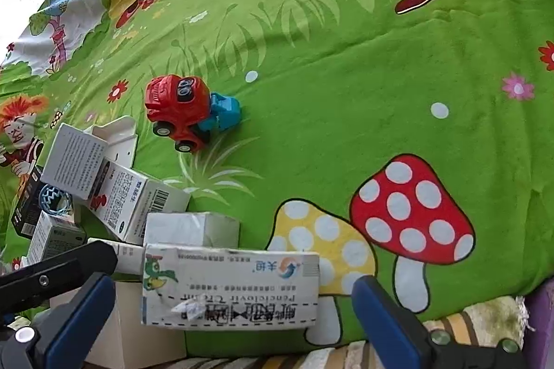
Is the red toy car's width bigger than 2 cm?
yes
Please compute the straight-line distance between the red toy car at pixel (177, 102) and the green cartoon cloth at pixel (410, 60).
about 13.5 cm
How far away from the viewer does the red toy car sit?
about 15.4 cm
